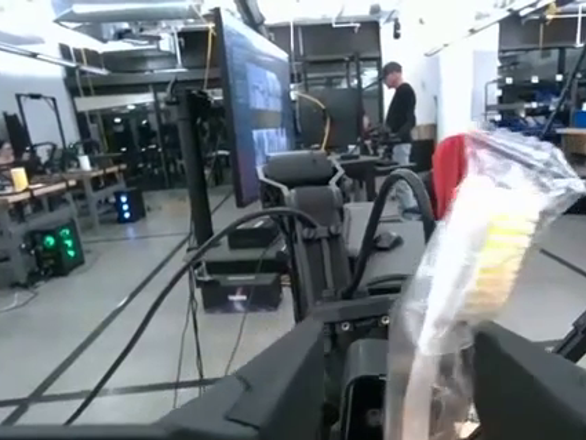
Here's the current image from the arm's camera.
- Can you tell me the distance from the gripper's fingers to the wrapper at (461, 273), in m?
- Roughly 0.02 m
